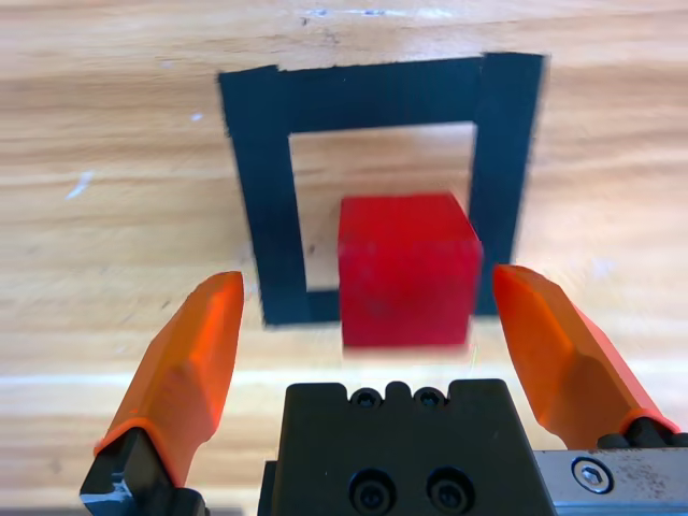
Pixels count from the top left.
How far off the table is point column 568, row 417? Relative to the table, the height of point column 568, row 417 is 7.6 centimeters.
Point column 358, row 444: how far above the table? Relative to the table, the height of point column 358, row 444 is 9.9 centimeters.
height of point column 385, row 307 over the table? Relative to the table, the height of point column 385, row 307 is 4.2 centimeters.
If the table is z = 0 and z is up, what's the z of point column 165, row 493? Measured up from the table, point column 165, row 493 is at 9.8 centimeters.
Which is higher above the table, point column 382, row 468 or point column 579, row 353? The one that's higher is point column 382, row 468.
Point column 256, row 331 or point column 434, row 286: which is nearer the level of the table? Of point column 256, row 331 and point column 434, row 286, point column 256, row 331 is lower.
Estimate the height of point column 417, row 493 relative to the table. Measured up from the table, point column 417, row 493 is at 10.8 centimeters.
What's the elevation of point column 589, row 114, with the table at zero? Relative to the table, the height of point column 589, row 114 is 0.0 centimeters.
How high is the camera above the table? The camera is 14.4 centimeters above the table.
